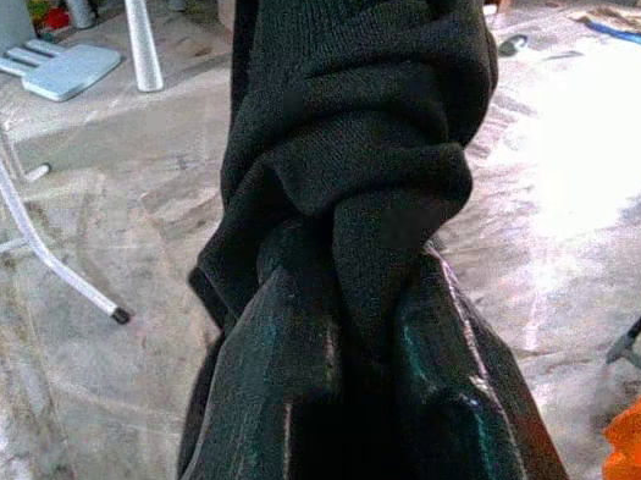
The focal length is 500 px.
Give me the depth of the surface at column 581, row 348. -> Around 1043 millimetres.
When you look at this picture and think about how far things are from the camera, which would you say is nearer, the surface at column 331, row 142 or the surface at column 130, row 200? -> Should be the surface at column 331, row 142.
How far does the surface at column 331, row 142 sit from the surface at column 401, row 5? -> I'd say 28 millimetres.
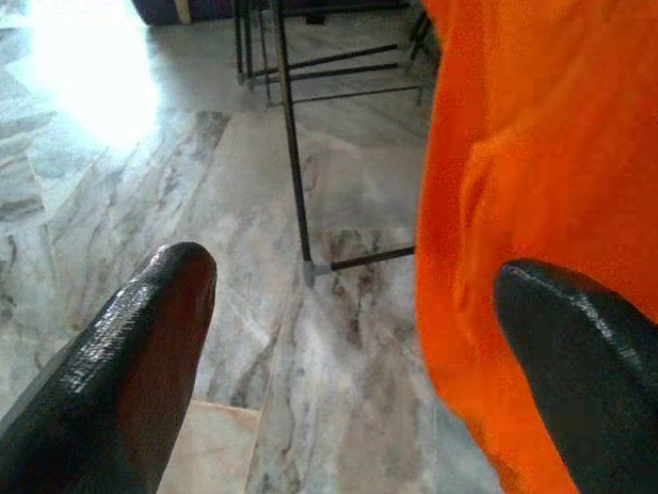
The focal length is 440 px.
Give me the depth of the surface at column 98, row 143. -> Around 1159 millimetres.
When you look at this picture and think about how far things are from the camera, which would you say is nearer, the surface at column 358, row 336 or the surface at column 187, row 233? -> Should be the surface at column 358, row 336.
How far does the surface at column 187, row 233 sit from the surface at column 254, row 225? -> I'd say 148 millimetres.
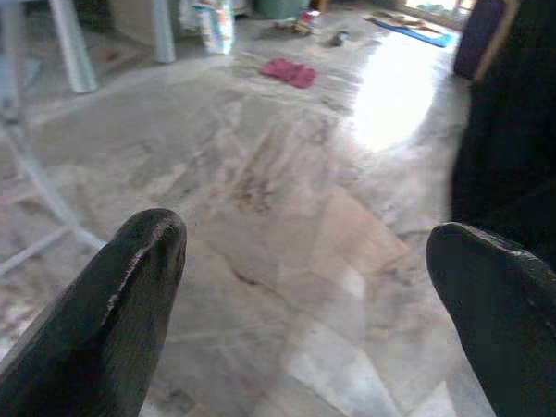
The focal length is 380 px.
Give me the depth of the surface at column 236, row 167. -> Around 1279 millimetres.
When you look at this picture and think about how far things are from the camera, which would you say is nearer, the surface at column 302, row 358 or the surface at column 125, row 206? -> Should be the surface at column 302, row 358.
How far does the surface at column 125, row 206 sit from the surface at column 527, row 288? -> I'd say 1123 millimetres.
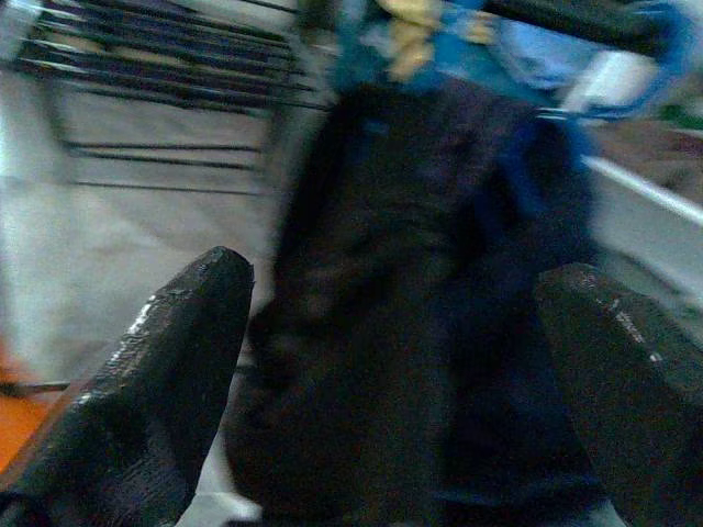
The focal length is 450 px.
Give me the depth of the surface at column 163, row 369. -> Around 62 millimetres.
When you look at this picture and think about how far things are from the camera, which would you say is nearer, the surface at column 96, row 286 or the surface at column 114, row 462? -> Should be the surface at column 114, row 462.
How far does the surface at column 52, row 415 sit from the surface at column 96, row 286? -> I'd say 1002 millimetres.
